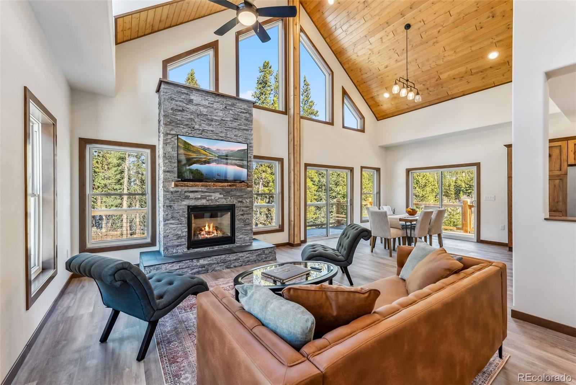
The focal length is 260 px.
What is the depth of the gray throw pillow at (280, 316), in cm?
112.0
